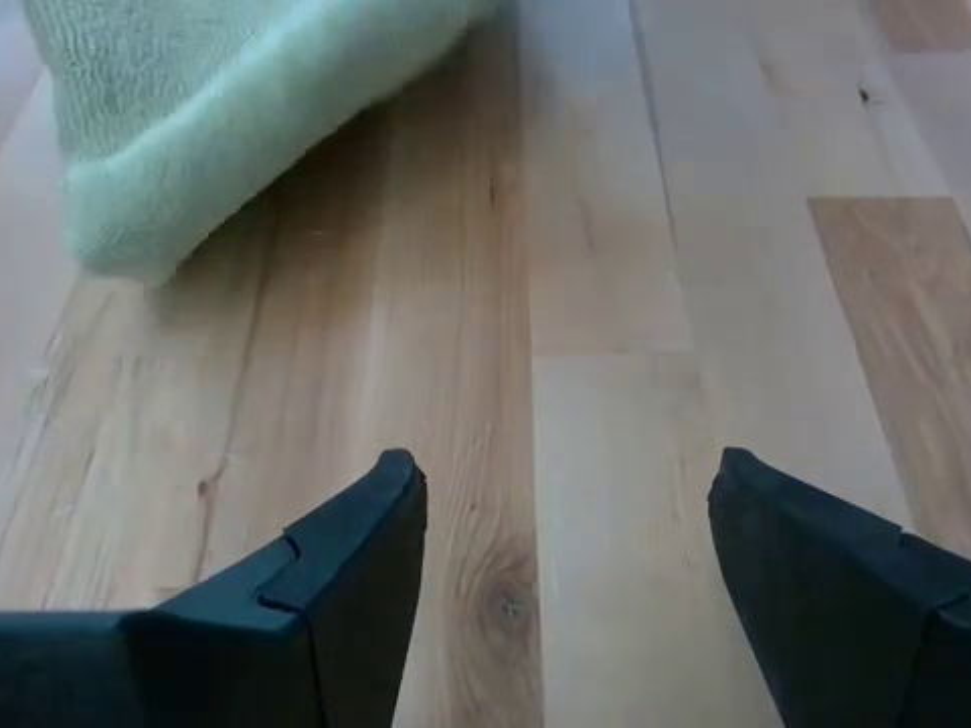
(1) how much further does the gripper need to advance to be level with the light green towel at pixel (205,83)
Solution: ~9.3 centimetres.
(2) Does the hand's line of travel pass the light green towel at pixel (205,83) at a distance of 5 centimetres or less? True or false?
Solution: False.
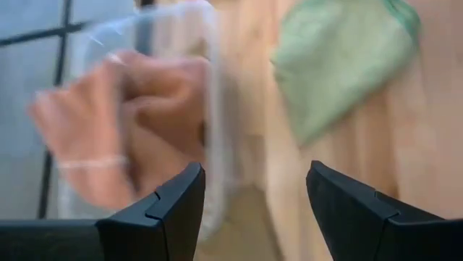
(3) how much further does the gripper need to advance to be level with the tan towel at pixel (119,122)
Solution: ~11.9 centimetres.
